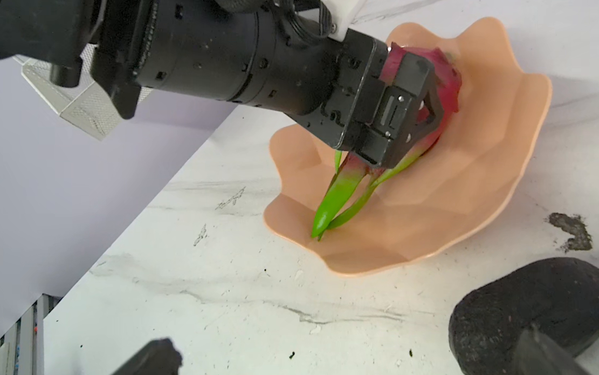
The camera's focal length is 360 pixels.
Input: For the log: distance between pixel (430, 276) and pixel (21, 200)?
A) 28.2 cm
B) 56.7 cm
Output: B
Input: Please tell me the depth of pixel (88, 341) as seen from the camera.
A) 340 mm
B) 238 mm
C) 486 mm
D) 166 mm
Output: C
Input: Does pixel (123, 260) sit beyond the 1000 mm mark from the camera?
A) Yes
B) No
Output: B
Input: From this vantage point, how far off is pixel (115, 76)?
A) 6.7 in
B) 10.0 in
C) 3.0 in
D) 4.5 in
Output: A
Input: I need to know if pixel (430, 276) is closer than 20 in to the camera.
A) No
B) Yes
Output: B
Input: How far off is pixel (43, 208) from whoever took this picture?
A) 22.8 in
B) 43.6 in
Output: A
